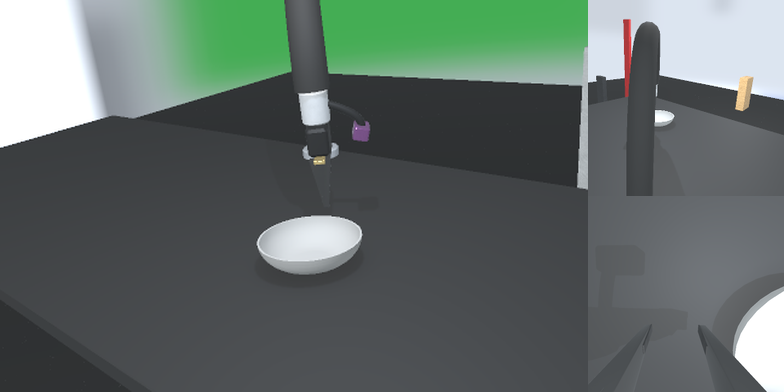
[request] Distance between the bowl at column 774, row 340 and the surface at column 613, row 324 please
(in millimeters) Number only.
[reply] 249
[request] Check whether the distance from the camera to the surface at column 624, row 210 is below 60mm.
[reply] No.
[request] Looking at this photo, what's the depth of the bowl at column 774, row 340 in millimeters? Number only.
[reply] 185
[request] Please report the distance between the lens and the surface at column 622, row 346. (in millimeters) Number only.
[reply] 182
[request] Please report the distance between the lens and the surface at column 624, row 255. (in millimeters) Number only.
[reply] 147
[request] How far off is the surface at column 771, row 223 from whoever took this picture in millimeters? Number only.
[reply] 149
